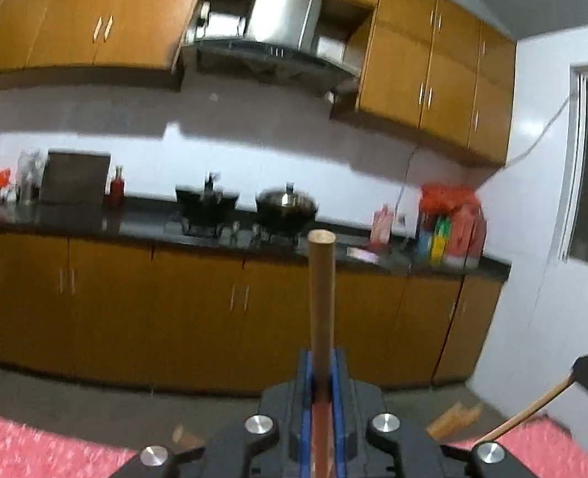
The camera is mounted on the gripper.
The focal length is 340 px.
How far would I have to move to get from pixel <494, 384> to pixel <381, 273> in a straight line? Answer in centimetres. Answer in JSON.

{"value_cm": 111}

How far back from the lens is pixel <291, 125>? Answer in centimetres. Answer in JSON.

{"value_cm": 188}

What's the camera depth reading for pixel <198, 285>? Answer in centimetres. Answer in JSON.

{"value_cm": 133}

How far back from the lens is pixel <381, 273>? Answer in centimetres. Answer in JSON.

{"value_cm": 153}

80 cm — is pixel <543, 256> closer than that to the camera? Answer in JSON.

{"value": false}

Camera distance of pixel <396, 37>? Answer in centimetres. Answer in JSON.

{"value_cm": 155}

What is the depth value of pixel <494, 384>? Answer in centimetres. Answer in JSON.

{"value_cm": 168}

